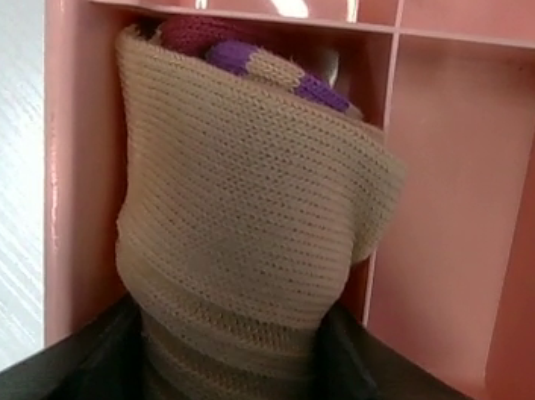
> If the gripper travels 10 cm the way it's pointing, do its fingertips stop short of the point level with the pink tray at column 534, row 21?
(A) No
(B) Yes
A
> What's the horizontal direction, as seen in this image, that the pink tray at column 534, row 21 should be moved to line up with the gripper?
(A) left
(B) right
A
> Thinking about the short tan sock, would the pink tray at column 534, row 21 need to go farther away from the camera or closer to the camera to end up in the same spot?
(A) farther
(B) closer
B
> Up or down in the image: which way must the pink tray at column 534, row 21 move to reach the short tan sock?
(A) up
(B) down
B
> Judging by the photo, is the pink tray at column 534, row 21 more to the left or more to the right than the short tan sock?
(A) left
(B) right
B
